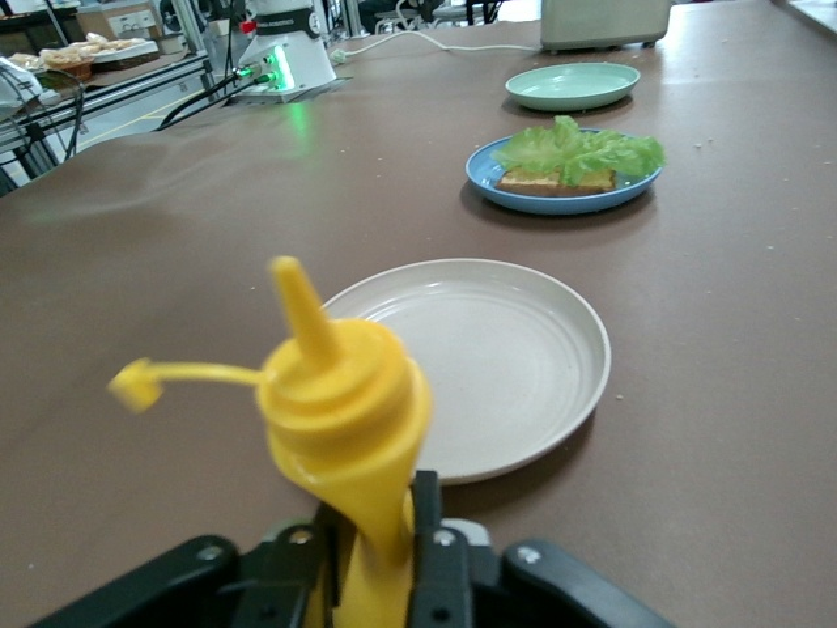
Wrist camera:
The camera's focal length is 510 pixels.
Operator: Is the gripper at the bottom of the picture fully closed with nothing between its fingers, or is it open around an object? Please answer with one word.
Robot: Open
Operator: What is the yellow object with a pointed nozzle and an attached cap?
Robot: A squeeze bottle
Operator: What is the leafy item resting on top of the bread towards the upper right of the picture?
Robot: A lettuce leaf
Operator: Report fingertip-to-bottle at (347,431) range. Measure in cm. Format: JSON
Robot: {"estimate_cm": 6.0}
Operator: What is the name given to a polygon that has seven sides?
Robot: A heptagon
